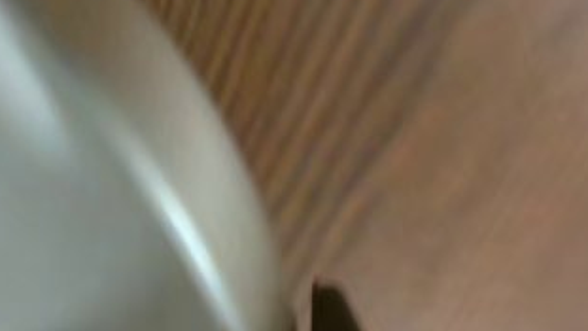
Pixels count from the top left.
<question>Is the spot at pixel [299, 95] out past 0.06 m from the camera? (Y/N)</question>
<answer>Y</answer>
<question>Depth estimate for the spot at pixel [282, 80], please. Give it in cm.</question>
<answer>Depth: 11.7 cm.</answer>
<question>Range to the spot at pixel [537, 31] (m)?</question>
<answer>About 0.106 m.</answer>
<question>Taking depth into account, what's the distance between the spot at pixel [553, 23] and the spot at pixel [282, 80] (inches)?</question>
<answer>About 1.9 in.</answer>
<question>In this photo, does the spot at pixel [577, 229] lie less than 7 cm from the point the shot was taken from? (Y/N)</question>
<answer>N</answer>
